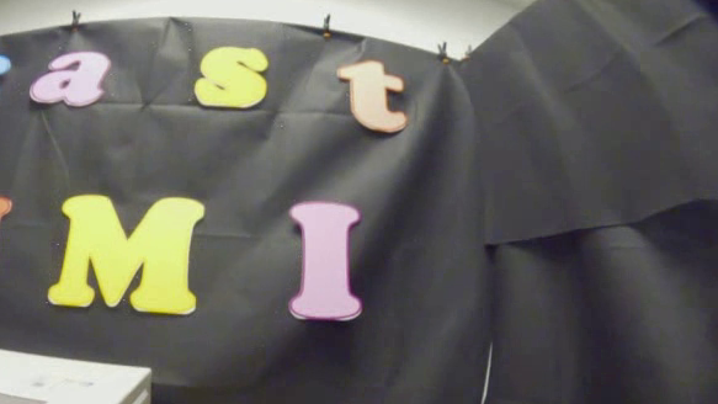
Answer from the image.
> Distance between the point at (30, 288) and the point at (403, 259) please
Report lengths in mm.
Roughly 910 mm.
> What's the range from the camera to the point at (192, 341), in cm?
Roughly 74.8 cm.
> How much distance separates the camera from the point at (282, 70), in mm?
Roughly 1101 mm.
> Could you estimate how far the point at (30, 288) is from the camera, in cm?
Roughly 64.4 cm.
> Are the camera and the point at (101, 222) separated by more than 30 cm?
Yes.
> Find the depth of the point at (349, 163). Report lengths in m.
Roughly 1.037 m.
